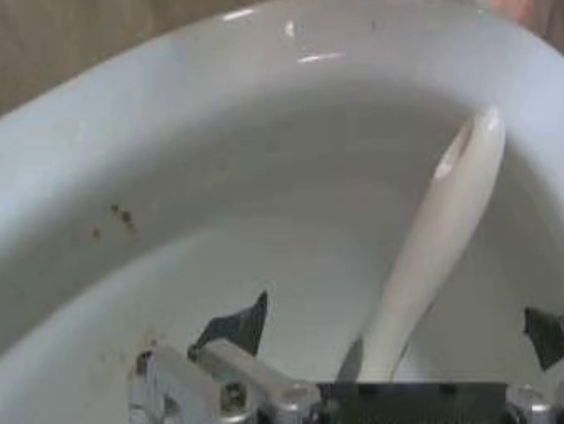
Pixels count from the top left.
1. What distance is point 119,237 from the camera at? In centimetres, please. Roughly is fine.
31 centimeters
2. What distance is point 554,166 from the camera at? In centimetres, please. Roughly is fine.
26 centimeters
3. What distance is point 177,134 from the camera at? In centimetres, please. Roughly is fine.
29 centimeters
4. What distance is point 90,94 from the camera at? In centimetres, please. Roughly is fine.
30 centimeters
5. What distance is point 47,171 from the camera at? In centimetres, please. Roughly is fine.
28 centimeters
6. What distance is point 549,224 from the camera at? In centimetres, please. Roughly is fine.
25 centimeters
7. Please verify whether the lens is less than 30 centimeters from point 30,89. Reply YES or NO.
NO
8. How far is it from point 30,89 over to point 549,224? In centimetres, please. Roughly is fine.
52 centimeters
